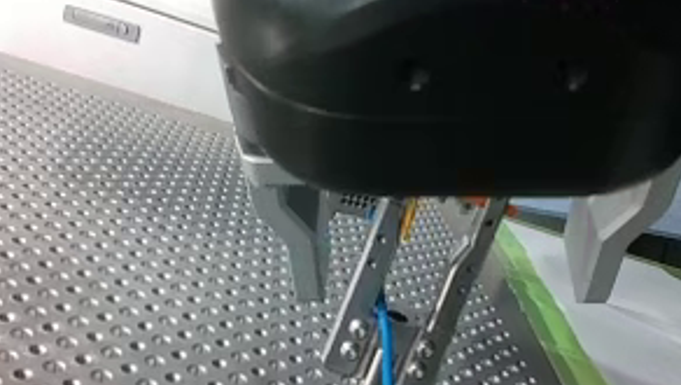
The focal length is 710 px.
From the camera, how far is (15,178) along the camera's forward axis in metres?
0.496

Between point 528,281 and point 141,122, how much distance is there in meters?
0.394

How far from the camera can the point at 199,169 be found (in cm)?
63.0

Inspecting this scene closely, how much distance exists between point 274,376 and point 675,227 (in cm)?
74.4

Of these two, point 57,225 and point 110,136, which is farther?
point 110,136

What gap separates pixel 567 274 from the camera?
70.2 centimetres

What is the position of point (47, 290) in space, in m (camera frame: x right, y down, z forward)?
(-0.151, 0.051, 0.380)

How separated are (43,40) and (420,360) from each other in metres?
1.155

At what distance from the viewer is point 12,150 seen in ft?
1.770

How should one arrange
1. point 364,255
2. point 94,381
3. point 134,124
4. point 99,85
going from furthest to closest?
point 99,85 > point 134,124 > point 94,381 > point 364,255

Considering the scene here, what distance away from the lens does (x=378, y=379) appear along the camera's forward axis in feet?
0.629

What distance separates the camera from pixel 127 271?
1.382 feet

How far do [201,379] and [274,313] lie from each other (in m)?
0.094

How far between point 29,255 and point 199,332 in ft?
0.347

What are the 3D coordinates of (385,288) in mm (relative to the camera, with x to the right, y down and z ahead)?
(34, 71, 522)

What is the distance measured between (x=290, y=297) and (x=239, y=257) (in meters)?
0.054

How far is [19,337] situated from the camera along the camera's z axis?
338mm

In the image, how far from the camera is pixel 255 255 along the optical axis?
49.9cm

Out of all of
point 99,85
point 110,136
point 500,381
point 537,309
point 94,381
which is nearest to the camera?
point 94,381

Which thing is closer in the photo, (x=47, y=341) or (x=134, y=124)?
(x=47, y=341)

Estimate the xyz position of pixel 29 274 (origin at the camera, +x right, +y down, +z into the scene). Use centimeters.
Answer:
(-16.3, 4.4, 38.8)

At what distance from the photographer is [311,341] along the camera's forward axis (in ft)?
1.344
